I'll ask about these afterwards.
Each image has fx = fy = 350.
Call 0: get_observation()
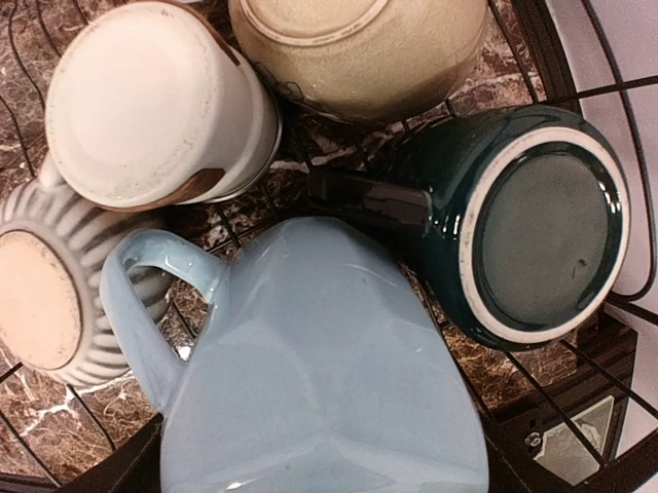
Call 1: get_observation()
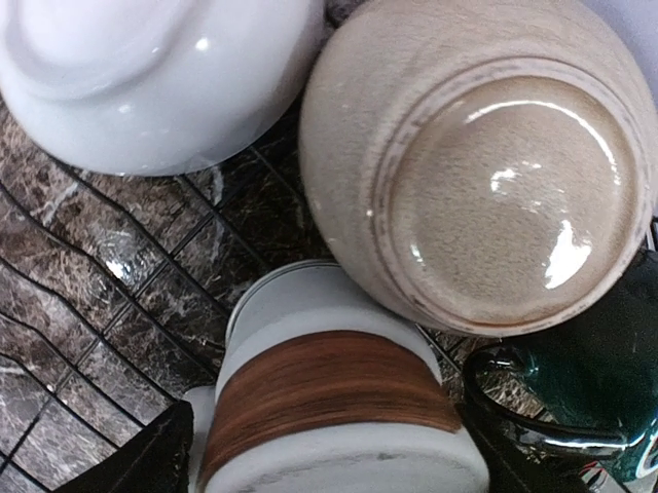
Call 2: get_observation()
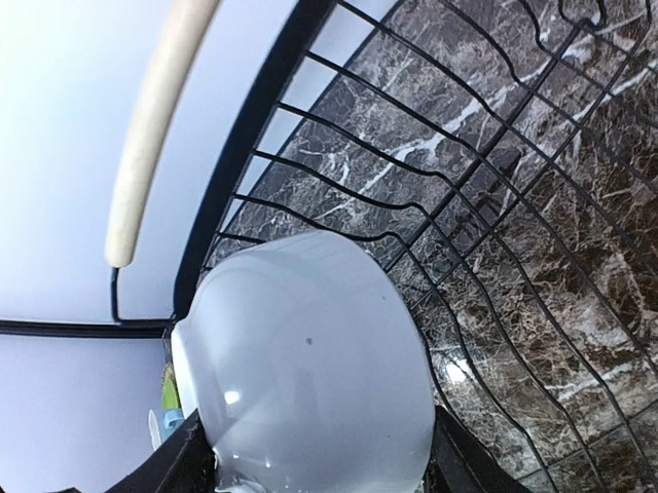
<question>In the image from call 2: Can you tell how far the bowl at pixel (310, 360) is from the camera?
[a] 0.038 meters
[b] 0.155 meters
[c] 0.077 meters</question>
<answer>[c]</answer>
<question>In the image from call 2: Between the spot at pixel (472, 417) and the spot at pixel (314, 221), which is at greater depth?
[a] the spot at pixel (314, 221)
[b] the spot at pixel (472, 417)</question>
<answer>[a]</answer>
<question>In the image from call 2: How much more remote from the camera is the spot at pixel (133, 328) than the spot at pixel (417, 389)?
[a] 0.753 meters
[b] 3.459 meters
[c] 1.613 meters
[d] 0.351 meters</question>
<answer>[a]</answer>
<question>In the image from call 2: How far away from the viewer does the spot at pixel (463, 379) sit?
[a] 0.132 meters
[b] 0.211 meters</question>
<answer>[b]</answer>
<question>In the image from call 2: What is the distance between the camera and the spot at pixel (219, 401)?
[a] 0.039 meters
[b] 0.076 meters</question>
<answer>[b]</answer>
